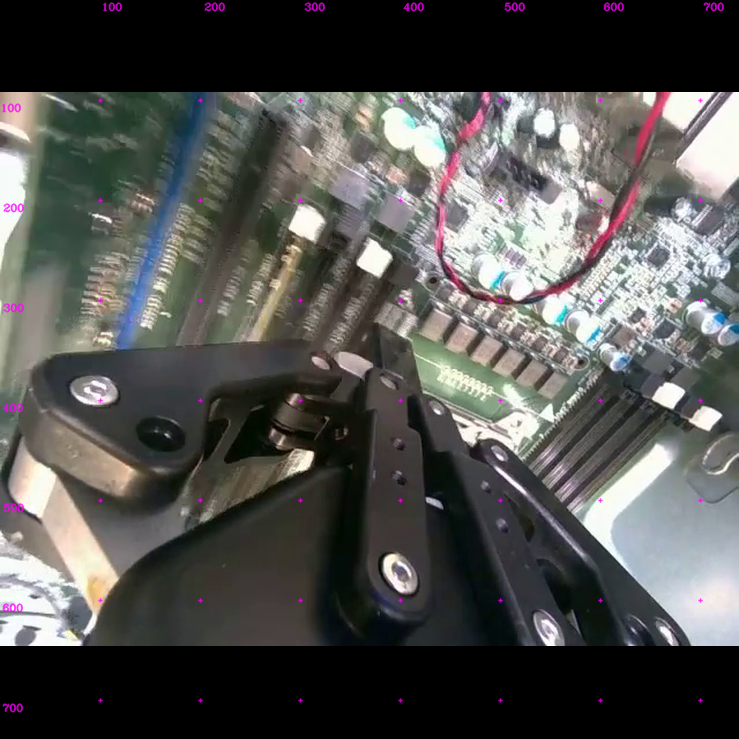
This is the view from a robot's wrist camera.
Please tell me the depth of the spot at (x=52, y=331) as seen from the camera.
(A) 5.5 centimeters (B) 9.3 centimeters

(B)

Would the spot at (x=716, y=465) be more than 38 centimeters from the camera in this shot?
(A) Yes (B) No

(B)

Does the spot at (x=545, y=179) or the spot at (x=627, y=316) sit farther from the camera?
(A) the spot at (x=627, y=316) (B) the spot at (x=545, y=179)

(A)

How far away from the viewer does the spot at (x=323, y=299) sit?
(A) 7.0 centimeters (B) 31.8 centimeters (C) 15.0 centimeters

(C)

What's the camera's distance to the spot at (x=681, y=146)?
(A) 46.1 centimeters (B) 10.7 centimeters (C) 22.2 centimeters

(B)

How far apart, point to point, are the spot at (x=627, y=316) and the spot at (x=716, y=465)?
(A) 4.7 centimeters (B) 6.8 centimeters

(B)

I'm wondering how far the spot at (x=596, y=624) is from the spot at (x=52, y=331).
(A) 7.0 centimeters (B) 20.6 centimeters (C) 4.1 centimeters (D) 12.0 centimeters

(D)

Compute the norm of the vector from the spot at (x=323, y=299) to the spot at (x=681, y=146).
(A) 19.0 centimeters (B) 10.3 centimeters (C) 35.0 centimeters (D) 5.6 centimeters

(B)

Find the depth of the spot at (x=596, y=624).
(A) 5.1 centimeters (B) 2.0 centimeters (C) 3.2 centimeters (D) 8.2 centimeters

(D)

